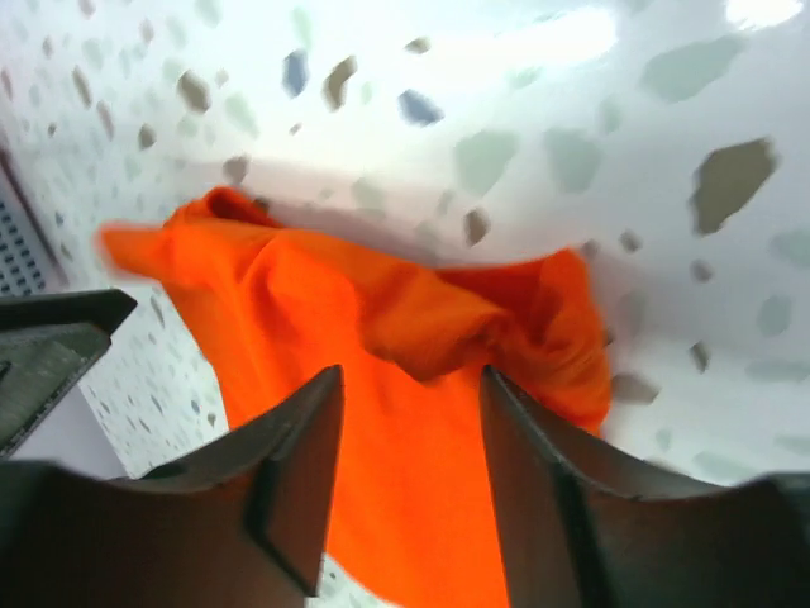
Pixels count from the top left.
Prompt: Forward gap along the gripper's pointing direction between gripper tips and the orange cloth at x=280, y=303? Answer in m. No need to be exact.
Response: 0.05 meters.

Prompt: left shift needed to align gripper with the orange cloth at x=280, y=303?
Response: Yes.

